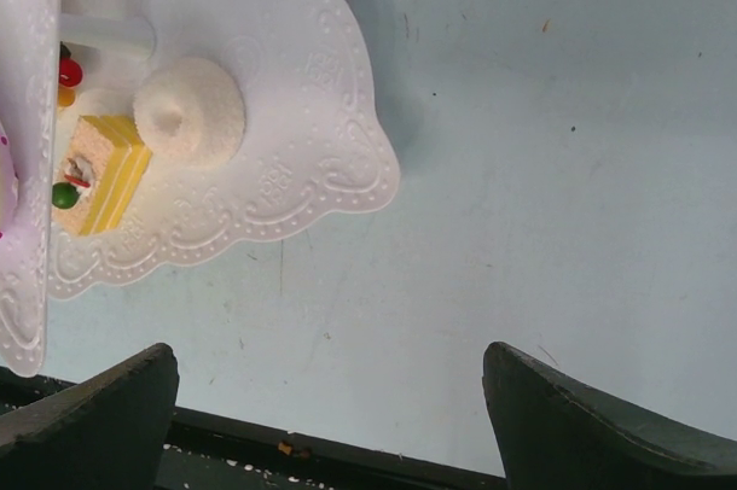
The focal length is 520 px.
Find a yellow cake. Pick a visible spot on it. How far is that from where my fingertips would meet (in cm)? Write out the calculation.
Where the fingertips would meet: pixel (327, 352), depth: about 14.9 cm
Yellow cake: pixel (105, 159), depth: about 27.2 cm
Ahead = object depth - fingertip depth = 27.2 - 14.9 = 12.3 cm
Right of the fingertips: about -11.7 cm
Down from the fingertips: about -8.6 cm
Total distance = sqrt(ahead^2 + right^2 + down^2) = sqrt(12.3^2 + (-11.7)^2 + (-8.6)^2) = 19.0 cm
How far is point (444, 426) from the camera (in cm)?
29.4
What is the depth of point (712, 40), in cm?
20.1
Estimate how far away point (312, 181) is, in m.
0.265
